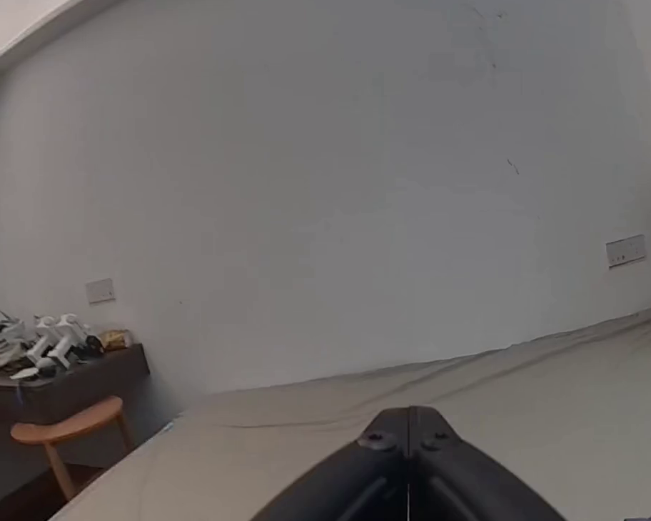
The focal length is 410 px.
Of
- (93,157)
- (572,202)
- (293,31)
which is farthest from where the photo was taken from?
(93,157)

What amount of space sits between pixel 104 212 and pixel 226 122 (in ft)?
2.32

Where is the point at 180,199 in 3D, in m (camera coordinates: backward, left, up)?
(-1.589, 0.593, 0.236)

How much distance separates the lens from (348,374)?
58.78 inches

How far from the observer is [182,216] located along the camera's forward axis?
1592 millimetres

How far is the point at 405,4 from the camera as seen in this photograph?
1348mm

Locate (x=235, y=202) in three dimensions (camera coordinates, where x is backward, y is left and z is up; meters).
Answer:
(-1.537, 0.348, 0.217)

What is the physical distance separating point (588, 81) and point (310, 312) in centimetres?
139.1

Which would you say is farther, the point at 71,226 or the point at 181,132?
the point at 71,226

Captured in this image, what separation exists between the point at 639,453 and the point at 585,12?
1.59m

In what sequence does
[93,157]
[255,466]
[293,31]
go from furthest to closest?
[93,157], [293,31], [255,466]

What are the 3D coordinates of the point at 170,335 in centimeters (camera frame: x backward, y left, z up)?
(-164.5, 66.0, -31.6)

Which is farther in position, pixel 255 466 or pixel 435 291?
pixel 435 291

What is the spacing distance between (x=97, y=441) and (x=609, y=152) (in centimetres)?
217.8

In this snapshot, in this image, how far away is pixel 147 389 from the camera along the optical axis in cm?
170.0

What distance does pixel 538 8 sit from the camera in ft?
4.04

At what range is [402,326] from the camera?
1436mm

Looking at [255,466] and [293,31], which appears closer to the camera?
[255,466]

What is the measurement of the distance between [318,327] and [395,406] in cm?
46.8

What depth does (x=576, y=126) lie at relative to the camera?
1.24m

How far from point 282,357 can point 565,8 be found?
5.893ft

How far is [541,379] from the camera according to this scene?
1.01 metres

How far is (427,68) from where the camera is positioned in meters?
1.35
